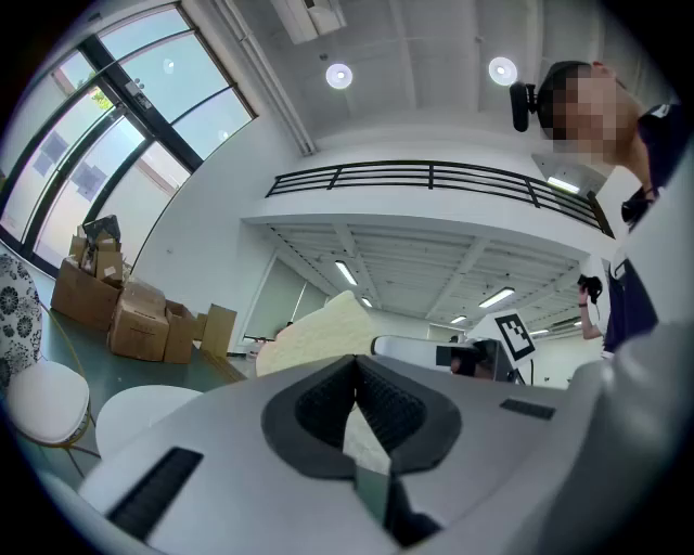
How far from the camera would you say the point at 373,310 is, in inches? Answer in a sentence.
The distance between the lens and the point at 373,310 is 262.1 in.
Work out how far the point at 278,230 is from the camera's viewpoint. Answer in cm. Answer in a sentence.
The camera is separated from the point at 278,230 by 336.6 cm.
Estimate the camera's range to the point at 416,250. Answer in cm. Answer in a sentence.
From the viewpoint of this photo, the point at 416,250 is 255.5 cm away.
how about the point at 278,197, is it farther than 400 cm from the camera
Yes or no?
No
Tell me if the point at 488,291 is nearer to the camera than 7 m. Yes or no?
Yes
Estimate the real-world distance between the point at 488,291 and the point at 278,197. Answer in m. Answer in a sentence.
The Euclidean distance from the point at 488,291 to the point at 278,197 measures 4.560 m.
